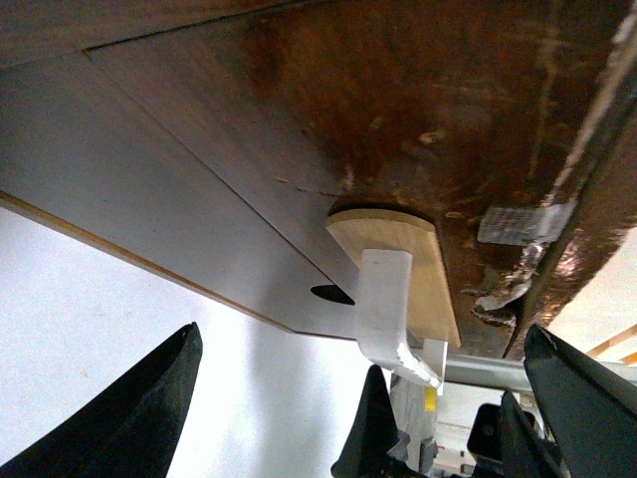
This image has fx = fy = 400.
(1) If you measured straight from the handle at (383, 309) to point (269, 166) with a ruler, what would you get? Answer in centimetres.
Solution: About 4.8 centimetres
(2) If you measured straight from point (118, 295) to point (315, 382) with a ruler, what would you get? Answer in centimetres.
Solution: About 29.7 centimetres
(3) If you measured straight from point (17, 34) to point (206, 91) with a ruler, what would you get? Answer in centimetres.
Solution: About 3.2 centimetres
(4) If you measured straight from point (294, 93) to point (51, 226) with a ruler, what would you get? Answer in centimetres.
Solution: About 15.5 centimetres
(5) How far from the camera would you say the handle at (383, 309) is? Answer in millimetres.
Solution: About 105 millimetres
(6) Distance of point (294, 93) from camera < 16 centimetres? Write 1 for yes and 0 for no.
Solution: 1
